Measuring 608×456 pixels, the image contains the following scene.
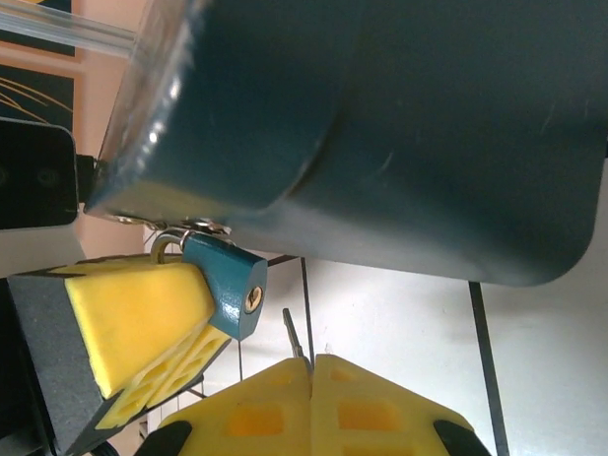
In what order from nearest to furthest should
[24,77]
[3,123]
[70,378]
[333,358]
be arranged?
[333,358] < [70,378] < [3,123] < [24,77]

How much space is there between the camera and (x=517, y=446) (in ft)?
0.35

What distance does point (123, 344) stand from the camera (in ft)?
0.34

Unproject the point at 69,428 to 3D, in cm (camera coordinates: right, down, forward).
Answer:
(-6.8, 5.9, 11.1)

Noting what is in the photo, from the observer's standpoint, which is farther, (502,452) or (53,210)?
(53,210)

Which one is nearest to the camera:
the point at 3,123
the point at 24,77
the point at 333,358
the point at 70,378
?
the point at 333,358

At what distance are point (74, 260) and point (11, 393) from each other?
0.06 meters

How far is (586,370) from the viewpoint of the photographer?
0.09 m

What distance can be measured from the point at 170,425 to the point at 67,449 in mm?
78

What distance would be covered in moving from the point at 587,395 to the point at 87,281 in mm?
130

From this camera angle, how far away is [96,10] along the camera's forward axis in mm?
709

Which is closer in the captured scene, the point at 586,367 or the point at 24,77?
the point at 586,367

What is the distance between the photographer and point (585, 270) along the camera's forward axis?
0.09 meters

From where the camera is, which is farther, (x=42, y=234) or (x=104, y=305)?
(x=42, y=234)

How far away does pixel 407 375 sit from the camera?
141 mm

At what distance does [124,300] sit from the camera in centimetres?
10.4

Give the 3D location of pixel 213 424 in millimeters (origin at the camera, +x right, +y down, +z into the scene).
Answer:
(-15, 32, 62)

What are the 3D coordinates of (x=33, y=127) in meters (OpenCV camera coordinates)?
(-0.107, -0.040, 0.154)

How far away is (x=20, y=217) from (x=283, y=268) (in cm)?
12.7

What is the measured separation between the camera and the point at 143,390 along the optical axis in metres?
0.12

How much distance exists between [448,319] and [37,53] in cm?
85.9

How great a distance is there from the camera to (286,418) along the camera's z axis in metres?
0.07

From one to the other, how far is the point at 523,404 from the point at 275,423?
0.248 ft
